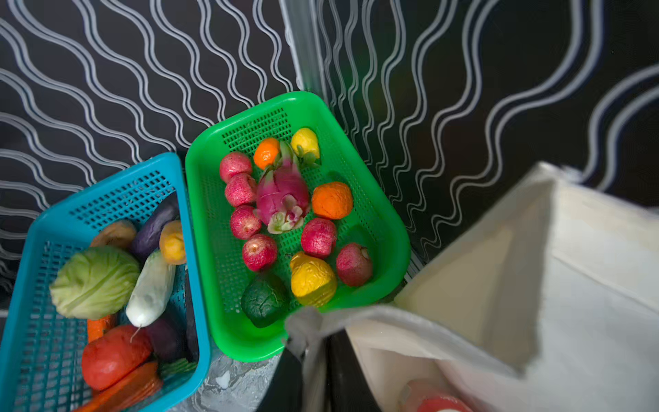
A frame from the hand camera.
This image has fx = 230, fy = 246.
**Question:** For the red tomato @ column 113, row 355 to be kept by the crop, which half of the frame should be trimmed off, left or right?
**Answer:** Right

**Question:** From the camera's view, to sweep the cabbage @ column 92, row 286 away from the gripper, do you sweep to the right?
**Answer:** No

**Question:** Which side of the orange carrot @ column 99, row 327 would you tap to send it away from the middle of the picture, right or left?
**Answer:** Right

